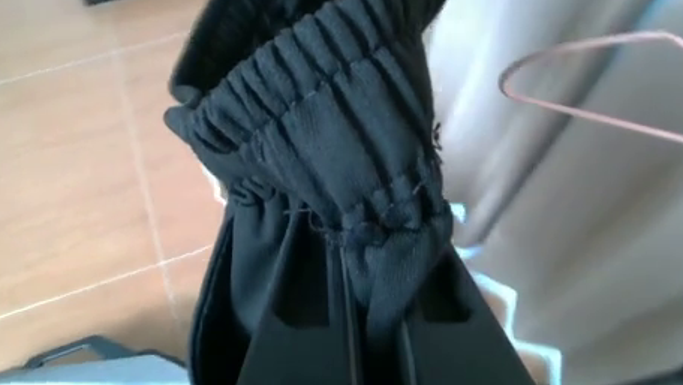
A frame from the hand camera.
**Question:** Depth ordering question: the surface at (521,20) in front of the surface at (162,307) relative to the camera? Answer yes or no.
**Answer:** yes

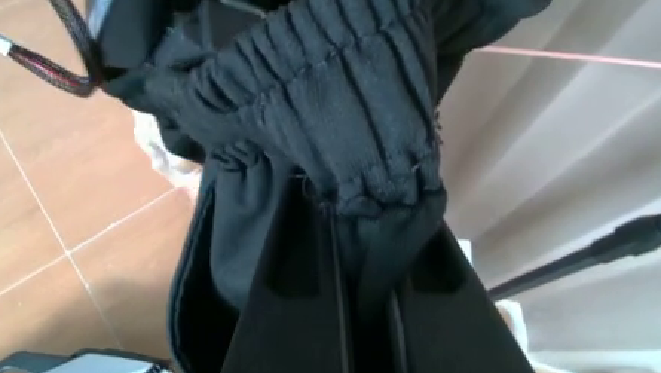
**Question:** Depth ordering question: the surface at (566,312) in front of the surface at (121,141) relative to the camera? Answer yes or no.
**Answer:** yes

